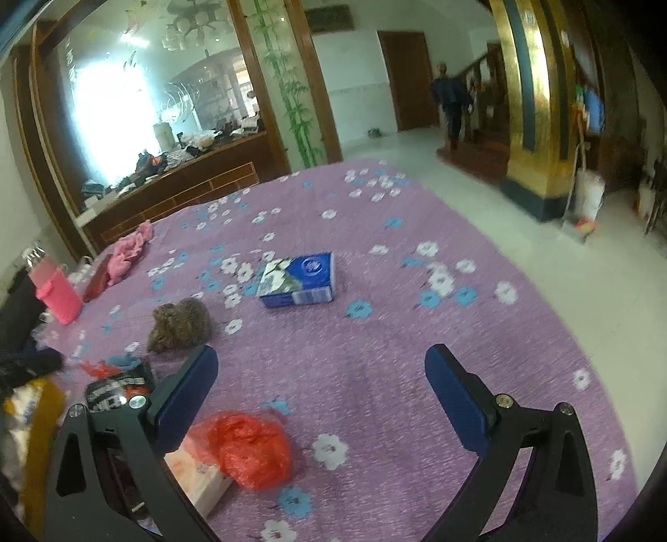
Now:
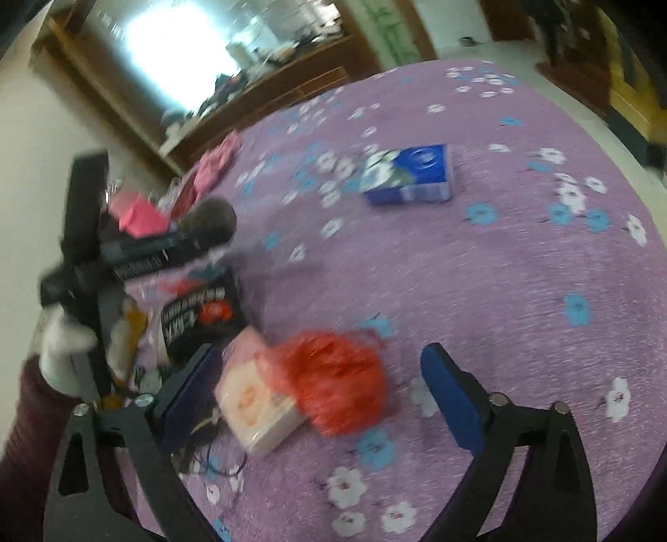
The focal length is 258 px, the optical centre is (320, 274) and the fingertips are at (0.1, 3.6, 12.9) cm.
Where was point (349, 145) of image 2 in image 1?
[249, 251]
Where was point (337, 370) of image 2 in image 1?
[249, 439]
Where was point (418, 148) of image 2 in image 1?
[307, 257]
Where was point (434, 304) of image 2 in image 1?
[323, 384]
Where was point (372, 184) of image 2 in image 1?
[267, 290]
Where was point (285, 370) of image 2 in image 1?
[206, 443]
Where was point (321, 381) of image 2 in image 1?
[238, 448]
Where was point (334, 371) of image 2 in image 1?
[247, 441]
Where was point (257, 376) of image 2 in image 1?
[183, 450]
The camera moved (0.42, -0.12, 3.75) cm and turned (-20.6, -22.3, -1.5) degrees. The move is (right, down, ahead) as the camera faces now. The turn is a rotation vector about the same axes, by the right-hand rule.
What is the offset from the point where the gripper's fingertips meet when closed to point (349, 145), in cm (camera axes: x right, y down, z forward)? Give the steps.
Same point in image 1: (249, 251)
Lens distortion: small
Corrected for the turn = (249, 251) rotated by (20.6, 22.3, 1.5) degrees = (352, 150)
Shift in y = 150 - 145 = 5 px, too small to triangulate
Depth by eye ≈ 28.1 cm
Right of the camera ≈ 3.5 cm
Down from the camera ≈ -15.5 cm
Offset = (right, down, depth) - fingertips = (3.5, -15.5, 28.1) - (0.1, 3.6, 12.9) = (3.4, -19.1, 15.2) cm
Between the fingers? no
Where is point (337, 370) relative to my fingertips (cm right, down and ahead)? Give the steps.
Same point in image 1: (249, 439)
Lens distortion: too large to triangulate
Depth by eye ≈ 11.7 cm
Right of the camera ≈ 0.8 cm
Down from the camera ≈ 4.6 cm
Offset = (right, down, depth) - fingertips = (0.8, 4.6, 11.7) - (0.1, 3.6, 12.9) = (0.7, 1.0, -1.2) cm
Between the fingers? yes
